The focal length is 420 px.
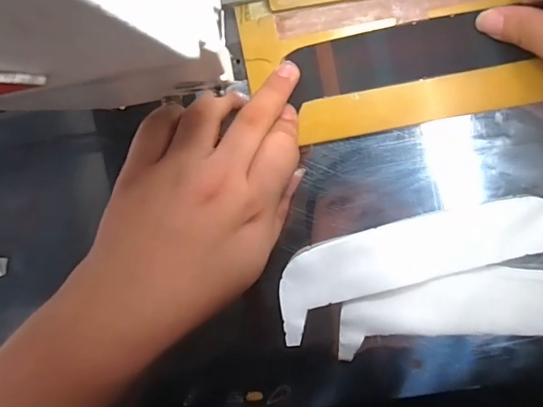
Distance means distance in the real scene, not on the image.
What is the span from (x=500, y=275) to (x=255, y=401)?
265mm

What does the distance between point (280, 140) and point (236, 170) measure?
3.0 centimetres

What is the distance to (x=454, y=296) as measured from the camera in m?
0.269

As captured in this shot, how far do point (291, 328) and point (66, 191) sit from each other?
0.646ft

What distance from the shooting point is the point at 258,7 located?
0.263m

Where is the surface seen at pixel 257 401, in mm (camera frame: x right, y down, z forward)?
(-8, 179, 423)

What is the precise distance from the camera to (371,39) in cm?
25.4

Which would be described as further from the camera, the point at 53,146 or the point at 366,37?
the point at 53,146

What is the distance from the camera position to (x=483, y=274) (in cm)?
26.1

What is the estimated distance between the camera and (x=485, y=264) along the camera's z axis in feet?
0.852

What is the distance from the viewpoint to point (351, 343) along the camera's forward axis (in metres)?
0.286

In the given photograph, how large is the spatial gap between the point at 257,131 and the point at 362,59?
0.281 feet

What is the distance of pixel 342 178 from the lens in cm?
28.1

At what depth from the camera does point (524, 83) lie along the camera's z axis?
234 mm

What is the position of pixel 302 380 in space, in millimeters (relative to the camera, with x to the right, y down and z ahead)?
(34, 160, 414)

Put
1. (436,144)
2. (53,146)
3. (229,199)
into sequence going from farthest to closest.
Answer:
(53,146) → (436,144) → (229,199)

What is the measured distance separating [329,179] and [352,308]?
0.087 m

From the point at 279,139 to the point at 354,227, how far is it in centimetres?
8.9

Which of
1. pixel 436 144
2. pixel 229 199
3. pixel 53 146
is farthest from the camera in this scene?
pixel 53 146

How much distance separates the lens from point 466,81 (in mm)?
247

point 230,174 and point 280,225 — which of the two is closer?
point 230,174

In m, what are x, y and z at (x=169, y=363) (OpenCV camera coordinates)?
(-0.084, 0.137, 0.414)
